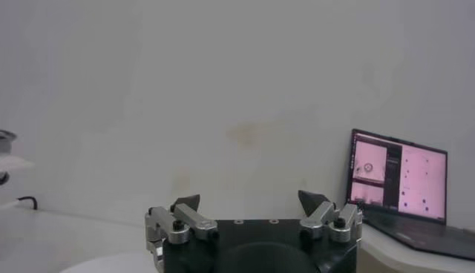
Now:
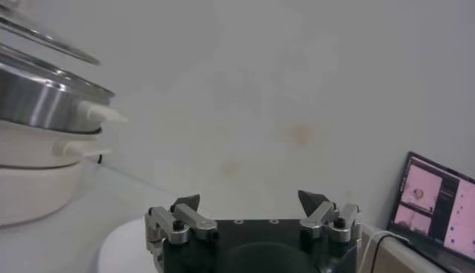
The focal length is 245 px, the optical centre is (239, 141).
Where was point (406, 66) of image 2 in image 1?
[332, 48]
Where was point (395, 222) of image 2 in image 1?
[352, 199]
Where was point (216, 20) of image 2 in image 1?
[134, 34]
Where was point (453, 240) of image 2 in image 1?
[405, 204]
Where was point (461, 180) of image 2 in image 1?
[403, 146]
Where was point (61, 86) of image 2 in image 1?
out of view
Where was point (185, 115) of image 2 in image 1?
[122, 138]
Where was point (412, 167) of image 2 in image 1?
[358, 143]
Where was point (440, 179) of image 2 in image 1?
[385, 149]
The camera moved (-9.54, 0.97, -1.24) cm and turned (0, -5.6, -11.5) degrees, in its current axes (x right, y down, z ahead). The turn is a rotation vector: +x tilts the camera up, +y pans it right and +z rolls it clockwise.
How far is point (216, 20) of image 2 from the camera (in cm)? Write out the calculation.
In image 1: (134, 34)
Lens distortion: small
Without the rotation = (134, 34) rotated by (0, 5.6, 11.5) degrees = (183, 22)
Disparity in x = 183 - 216 = -33 px
Pixels from centre = 183 - 239 = -56 px
Depth = (focal length · move right - pixels from centre · move ahead) / disparity = (245 · (-9.54) - (-56) · (-1.24)) / (-33) = (-2337.3 - 69.44) / (-33) = -2406.74 / (-33) = 72.9 cm
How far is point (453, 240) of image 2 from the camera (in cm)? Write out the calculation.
In image 1: (405, 204)
Lens distortion: small
Without the rotation = (405, 204) rotated by (0, 5.6, 11.5) degrees = (425, 245)
Disparity in x = 425 - 453 = -28 px
Pixels from centre = 425 - 239 = 186 px
Depth = (focal length · move right - pixels from centre · move ahead) / disparity = (245 · (-9.54) - 186 · (-1.24)) / (-28) = (-2337.3 - (-230.64)) / (-28) = -2106.66 / (-28) = 75.2 cm
